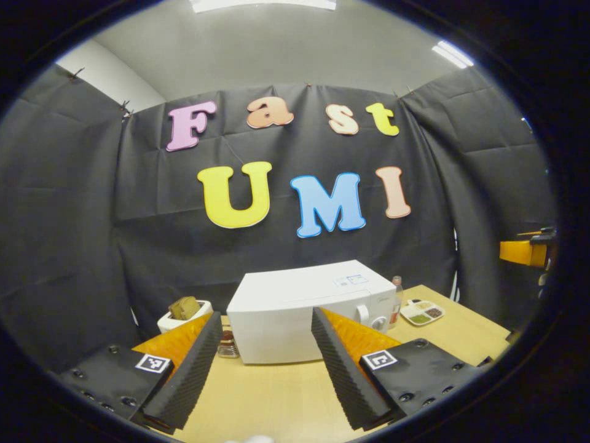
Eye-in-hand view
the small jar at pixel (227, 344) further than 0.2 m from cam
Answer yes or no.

Yes

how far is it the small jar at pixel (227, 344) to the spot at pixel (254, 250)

0.513 m

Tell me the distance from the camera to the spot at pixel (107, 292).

0.526 m

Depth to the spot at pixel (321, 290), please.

0.511 m

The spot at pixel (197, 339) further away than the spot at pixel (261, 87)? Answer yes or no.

No

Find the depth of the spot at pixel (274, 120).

0.976 m

